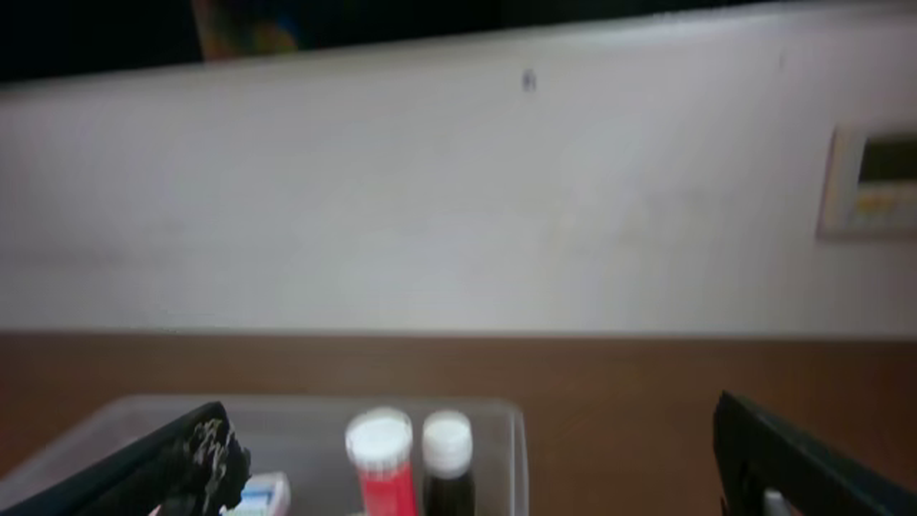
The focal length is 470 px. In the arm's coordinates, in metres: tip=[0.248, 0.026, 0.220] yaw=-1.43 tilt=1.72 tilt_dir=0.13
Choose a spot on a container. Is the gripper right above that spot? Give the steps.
Container: at (291, 427)
Where the gripper would land: below the image
Offset right in the image ~ -0.138 m
Offset up in the image ~ 0.229 m
Image right, in the arm's axes = (cos(yaw), sin(yaw)) = (cos(-1.43), sin(-1.43)) = (0.140, -0.990)
Image up, in the arm's axes = (-sin(yaw), cos(yaw)) = (0.990, 0.140)
Move = offset right * image right + offset up * image up = -0.138 * (0.140, -0.990) + 0.229 * (0.990, 0.140) = (0.207, 0.169) m
New position = tip + move = (0.248, 0.026) + (0.207, 0.169) = (0.455, 0.195) m
Length of the move = sqrt(0.207**2 + 0.169**2) = 0.267 m
Lined up (within 0.02 m)? 0.267 >= 0.02, so no
